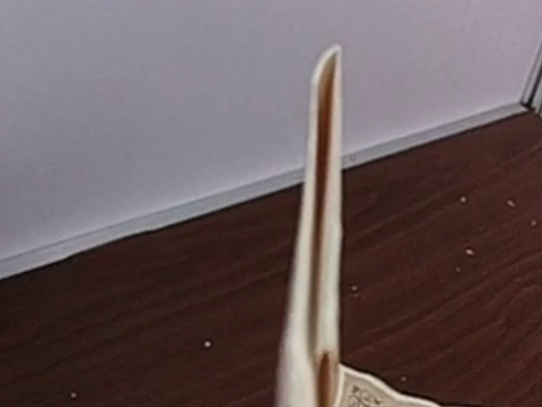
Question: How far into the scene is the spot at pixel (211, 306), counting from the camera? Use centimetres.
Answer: The spot at pixel (211, 306) sits about 53.8 centimetres away.

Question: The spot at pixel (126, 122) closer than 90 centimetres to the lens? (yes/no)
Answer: Yes

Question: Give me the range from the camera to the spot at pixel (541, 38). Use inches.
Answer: Its depth is about 34.2 inches.

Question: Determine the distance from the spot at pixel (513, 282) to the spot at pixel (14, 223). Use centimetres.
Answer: I get 45.4 centimetres.

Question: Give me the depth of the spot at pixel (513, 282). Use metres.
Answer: 0.605 metres.

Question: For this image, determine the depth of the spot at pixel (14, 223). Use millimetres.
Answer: Depth: 535 millimetres.

